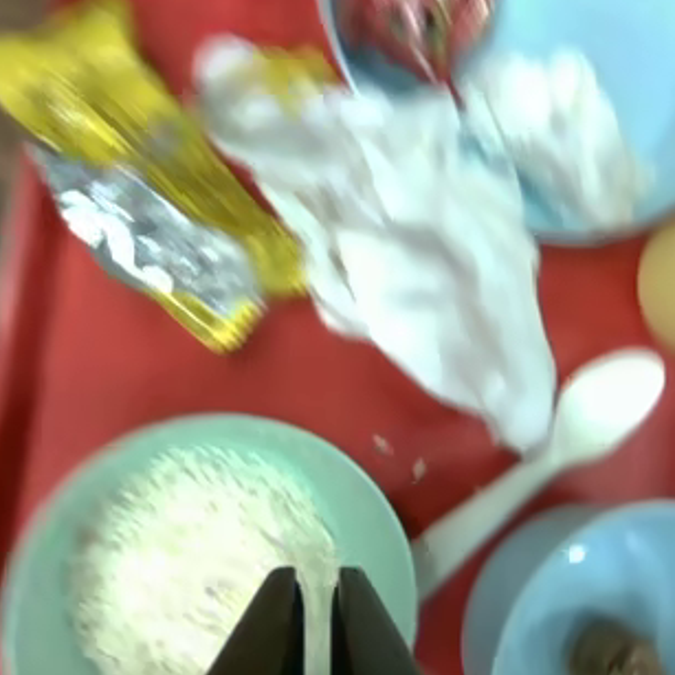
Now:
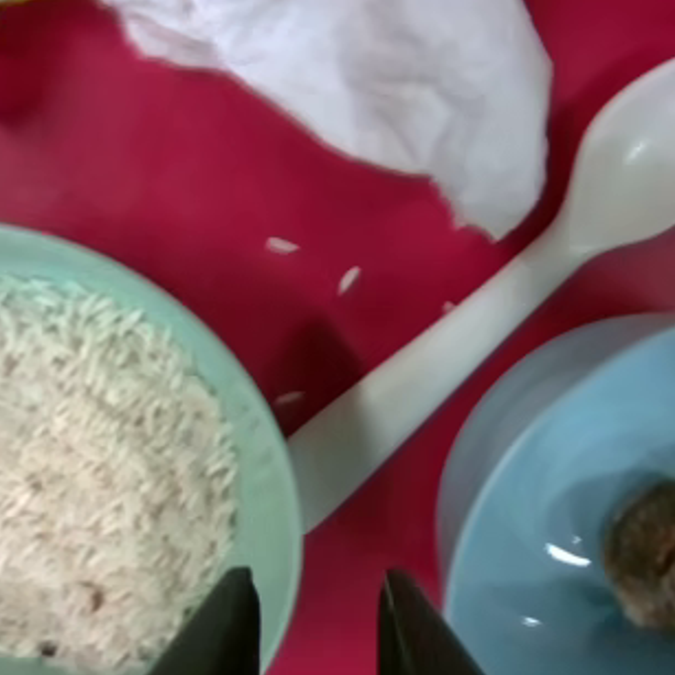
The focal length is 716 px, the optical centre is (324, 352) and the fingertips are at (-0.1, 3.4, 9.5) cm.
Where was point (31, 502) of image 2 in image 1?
[205, 602]
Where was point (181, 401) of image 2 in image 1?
[314, 538]
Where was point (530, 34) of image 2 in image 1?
[547, 345]
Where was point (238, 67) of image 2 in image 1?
[380, 341]
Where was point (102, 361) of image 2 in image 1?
[269, 508]
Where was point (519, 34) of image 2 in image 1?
[542, 345]
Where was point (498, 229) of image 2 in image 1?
[523, 448]
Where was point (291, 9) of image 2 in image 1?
[414, 315]
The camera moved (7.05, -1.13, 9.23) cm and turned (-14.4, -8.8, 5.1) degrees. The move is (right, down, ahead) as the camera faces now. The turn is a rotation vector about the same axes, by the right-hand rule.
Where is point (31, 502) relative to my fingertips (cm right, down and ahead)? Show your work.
Match in image 1: (205, 602)
Lens distortion: small
With the camera's turn undone = (205, 602) rotated by (14.4, 8.8, -5.1) degrees = (333, 415)
Disparity in x = 333 - 31 = 302 px
Pixels from centre = 333 - 324 = 9 px
Depth = (focal length * move right - pixels from centre * move ahead) / disparity = (716 * 7.05 - 9 * 9.23) / 302 = (5047.8 - 83.07) / 302 = 4964.73 / 302 = 16.4 cm
Right of the camera = (x - centre x) * depth / focal length = (31 - 324) * 16.4 / 716 = -6.7 cm
Down from the camera = (y - centre y) * depth / focal length = (502 - 352) * 16.4 / 716 = 3.4 cm
Offset = (right, down, depth) - fingertips = (-6.7, 3.4, 16.4) - (-0.1, 3.4, 9.5) = (-6.6, 0.0, 6.9) cm
Between the fingers? no
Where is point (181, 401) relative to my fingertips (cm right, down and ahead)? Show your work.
Match in image 1: (314, 538)
Lens distortion: small
With the camera's turn undone = (314, 538) rotated by (14.4, 8.8, -5.1) degrees = (432, 350)
Disparity in x = 432 - 181 = 251 px
Pixels from centre = 432 - 324 = 108 px
Depth = (focal length * move right - pixels from centre * move ahead) / disparity = (716 * 7.05 - 108 * 9.23) / 251 = (5047.8 - 996.84) / 251 = 4050.96 / 251 = 16.1 cm
Right of the camera = (x - centre x) * depth / focal length = (181 - 324) * 16.1 / 716 = -3.2 cm
Down from the camera = (y - centre y) * depth / focal length = (401 - 352) * 16.1 / 716 = 1.1 cm
Offset = (right, down, depth) - fingertips = (-3.2, 1.1, 16.1) - (-0.1, 3.4, 9.5) = (-3.1, -2.3, 6.6) cm
Between the fingers? no
